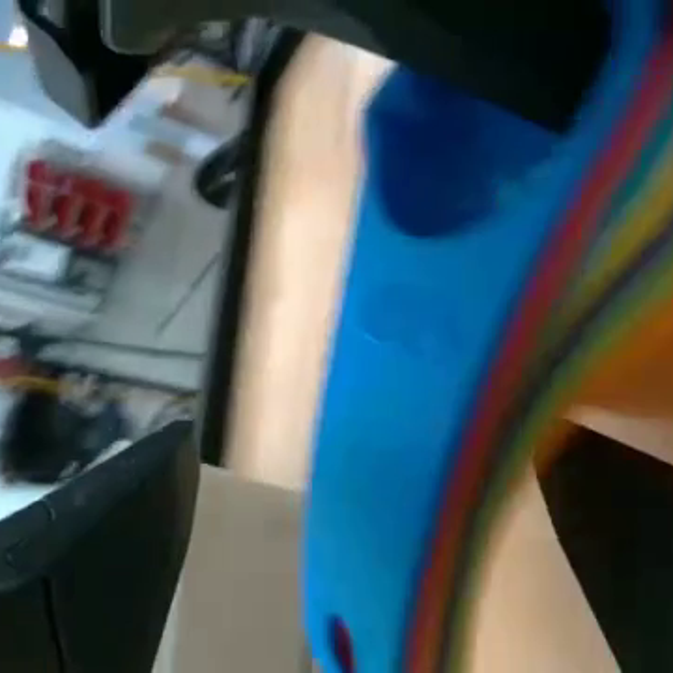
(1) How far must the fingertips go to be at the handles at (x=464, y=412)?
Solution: The handles at (x=464, y=412) is 28 millimeters away.
